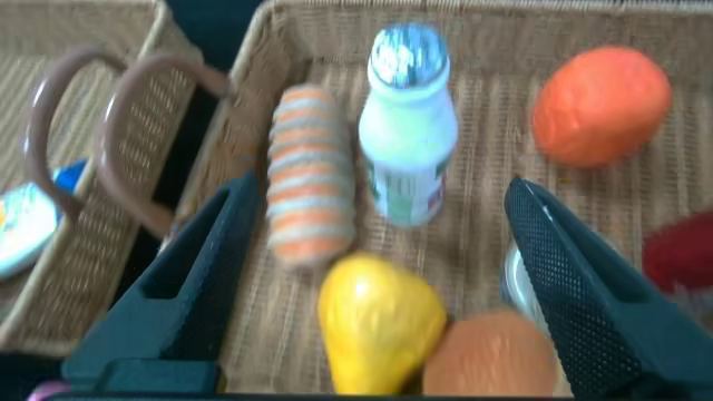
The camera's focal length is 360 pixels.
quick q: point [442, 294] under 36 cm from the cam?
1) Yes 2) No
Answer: 1
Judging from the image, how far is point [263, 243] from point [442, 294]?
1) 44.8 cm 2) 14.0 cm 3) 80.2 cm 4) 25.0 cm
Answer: 2
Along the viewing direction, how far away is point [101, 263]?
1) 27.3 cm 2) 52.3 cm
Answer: 1
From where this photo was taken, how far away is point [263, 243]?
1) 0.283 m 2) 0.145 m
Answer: 1
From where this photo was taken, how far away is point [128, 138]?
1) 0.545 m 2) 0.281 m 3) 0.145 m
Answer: 2
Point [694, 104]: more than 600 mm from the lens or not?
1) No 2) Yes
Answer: 1
